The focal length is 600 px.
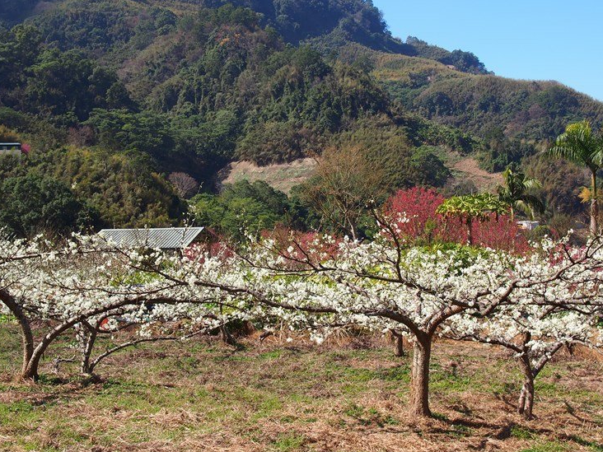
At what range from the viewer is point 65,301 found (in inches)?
258

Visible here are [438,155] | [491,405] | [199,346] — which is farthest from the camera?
[438,155]

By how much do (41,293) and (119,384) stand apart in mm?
1463

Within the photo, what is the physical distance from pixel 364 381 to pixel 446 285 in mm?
2618

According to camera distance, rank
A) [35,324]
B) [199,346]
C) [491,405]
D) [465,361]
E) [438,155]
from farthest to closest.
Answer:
[438,155]
[35,324]
[199,346]
[465,361]
[491,405]

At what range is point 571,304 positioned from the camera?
17.0 feet

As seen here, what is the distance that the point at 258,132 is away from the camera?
63912mm

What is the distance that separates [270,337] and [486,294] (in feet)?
21.6

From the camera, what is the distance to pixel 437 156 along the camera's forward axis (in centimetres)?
5772

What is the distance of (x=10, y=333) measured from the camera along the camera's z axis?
1183cm

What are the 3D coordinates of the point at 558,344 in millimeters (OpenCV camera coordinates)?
(2366, 1094, 5541)

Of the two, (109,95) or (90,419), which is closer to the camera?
(90,419)

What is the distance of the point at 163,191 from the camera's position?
37.6 metres

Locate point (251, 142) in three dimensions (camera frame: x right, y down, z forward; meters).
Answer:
(-5.23, -8.81, 62.86)

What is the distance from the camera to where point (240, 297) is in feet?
19.5

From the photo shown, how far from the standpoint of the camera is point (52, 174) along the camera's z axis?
35.3 metres

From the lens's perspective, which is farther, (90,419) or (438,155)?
(438,155)

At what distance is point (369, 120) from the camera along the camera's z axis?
199ft

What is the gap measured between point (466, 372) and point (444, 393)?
1.25 meters

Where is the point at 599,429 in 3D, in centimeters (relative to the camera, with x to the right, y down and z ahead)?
(285, 195, 574)

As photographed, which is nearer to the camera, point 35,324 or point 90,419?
point 90,419

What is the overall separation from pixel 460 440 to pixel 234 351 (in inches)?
216

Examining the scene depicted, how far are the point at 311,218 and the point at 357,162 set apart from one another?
1238cm
